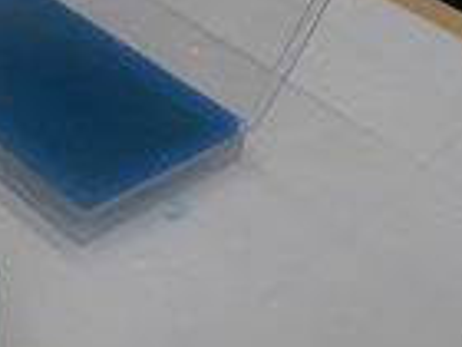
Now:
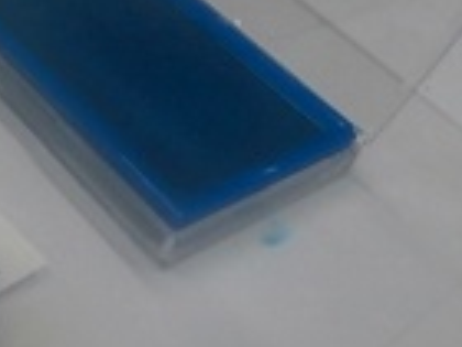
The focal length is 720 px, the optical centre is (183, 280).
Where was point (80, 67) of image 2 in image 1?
out of view
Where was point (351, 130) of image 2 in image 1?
[235, 120]
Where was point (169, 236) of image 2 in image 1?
[84, 219]
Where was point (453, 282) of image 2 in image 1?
[335, 237]
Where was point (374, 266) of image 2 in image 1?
[265, 229]
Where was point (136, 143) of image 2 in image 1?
[49, 146]
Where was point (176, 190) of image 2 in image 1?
[85, 179]
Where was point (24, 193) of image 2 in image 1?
out of view
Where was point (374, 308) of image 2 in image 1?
[265, 262]
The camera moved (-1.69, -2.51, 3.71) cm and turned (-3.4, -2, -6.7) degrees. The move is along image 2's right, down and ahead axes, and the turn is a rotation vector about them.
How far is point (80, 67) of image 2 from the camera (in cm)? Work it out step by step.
Match in image 1: out of view, so can't triangulate
Depth by eye ~ 21.8 cm
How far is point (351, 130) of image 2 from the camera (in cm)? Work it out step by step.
Match in image 1: (235, 120)
Lens distortion: small
Corrected for the turn = (235, 120) rotated by (3.4, 2, 6.7) degrees = (282, 83)
Shift in x = 282 - 351 = -69 px
Pixels from centre = 282 - 183 = 99 px
Depth = (focal length * move right - pixels from centre * move ahead) / shift = (720 * (-1.69) - 99 * 3.71) / (-69) = (-1216.8 - 367.29) / (-69) = -1584.09 / (-69) = 23.0 cm
